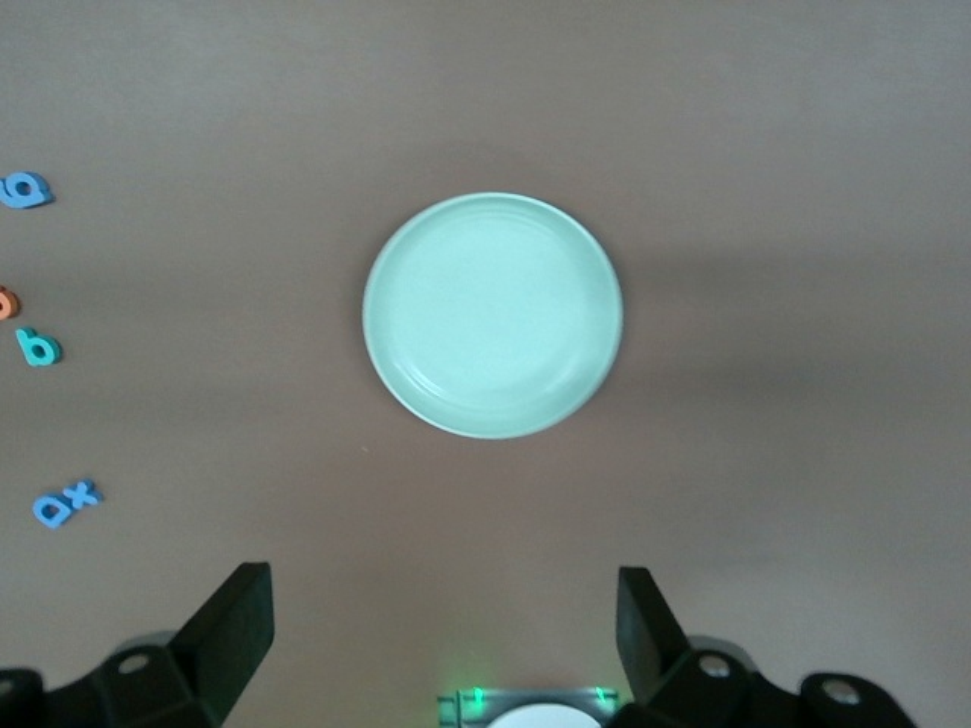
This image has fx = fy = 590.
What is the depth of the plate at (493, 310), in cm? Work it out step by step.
Real span ≈ 20.0 cm
Edge pixels: (363, 315), (621, 315)
Span in pixels = 621 − 363 = 258 px
Distance from the camera = focal length × real span / span in pixels = 590 × 20.0 / 258 = 45.7 cm
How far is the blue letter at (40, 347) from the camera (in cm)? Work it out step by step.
Real span ≈ 3.1 cm
Edge pixels: (33, 329), (47, 364)
Span in pixels = √((47 − 33)² + (364 − 329)²) = 38 px
Distance from the camera = focal length × real span / span in pixels = 590 × 3.1 / 38 = 48.1 cm
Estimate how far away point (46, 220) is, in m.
0.449
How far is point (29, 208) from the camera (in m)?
0.445
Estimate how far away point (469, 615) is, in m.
0.594
